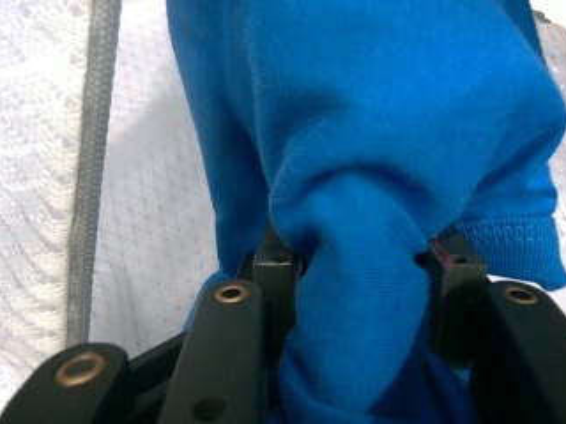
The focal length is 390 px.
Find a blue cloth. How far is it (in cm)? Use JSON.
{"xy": [381, 117], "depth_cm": 7.3}
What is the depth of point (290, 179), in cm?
7.7
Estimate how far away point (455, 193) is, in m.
0.080
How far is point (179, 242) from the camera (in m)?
0.166
